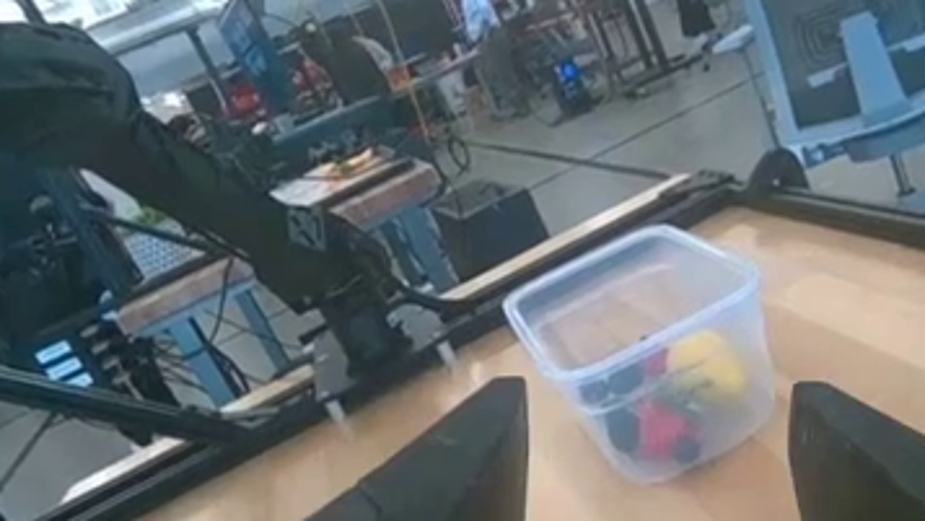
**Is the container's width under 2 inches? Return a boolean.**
False

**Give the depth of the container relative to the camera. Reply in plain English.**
16.7 inches.

